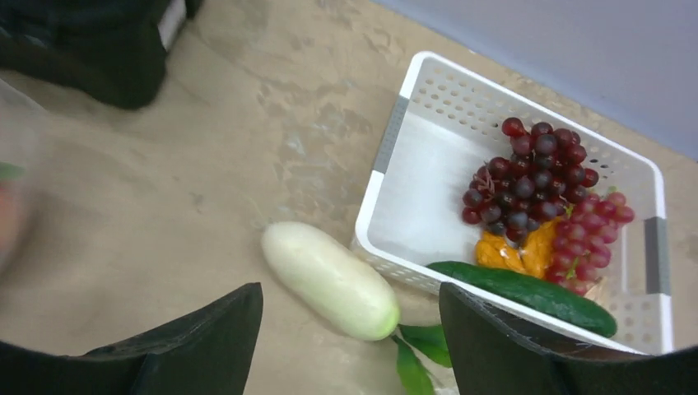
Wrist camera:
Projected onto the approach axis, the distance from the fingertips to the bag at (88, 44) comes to 15.8 cm.
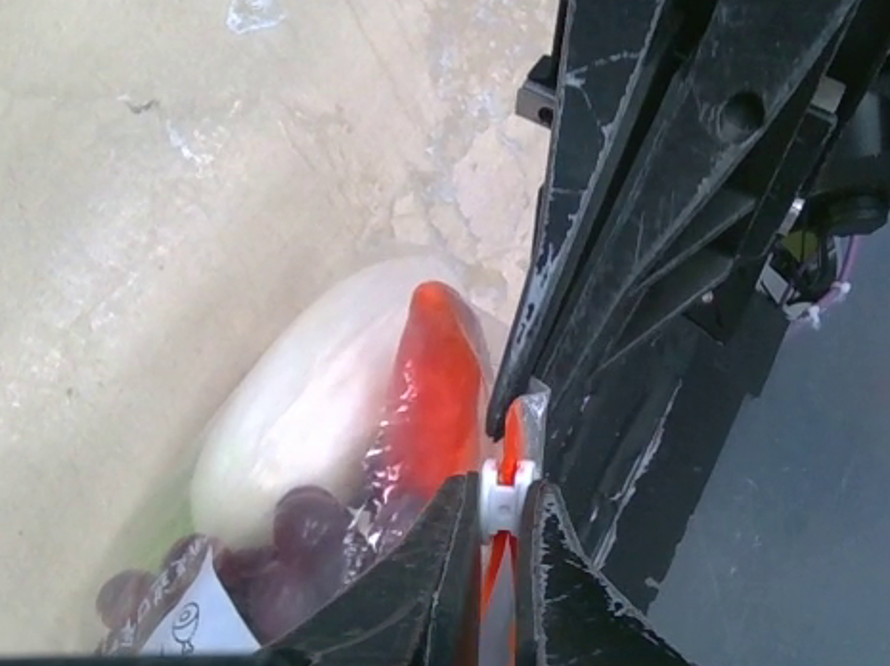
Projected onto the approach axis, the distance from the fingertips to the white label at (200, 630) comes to 1.0 cm.
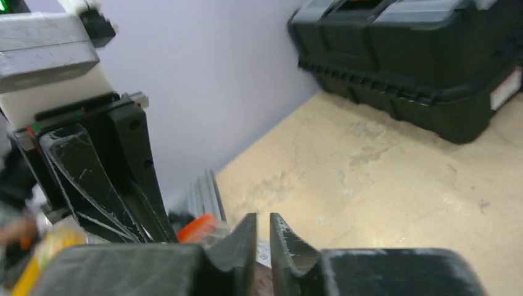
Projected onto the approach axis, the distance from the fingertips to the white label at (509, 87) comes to 25.7 cm.
